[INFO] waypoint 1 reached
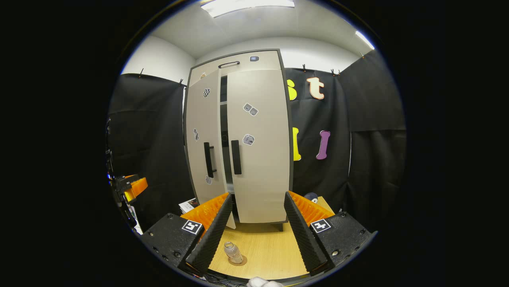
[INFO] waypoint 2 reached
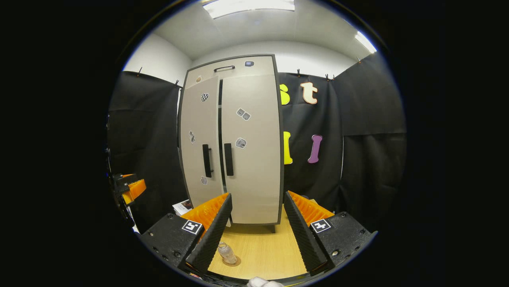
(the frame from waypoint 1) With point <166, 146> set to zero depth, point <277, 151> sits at -0.25 m.
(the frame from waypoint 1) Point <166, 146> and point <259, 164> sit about 0.73 m from each other.
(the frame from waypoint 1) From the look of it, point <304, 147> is 0.95 m from the camera.
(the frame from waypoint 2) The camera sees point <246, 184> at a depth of 0.48 m.
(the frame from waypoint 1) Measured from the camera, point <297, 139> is 0.94 m away.
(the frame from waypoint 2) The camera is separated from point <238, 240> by 0.48 m.
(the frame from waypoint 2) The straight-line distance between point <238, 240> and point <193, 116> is 0.77 m.
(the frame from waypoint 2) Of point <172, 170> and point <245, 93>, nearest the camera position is point <245, 93>.
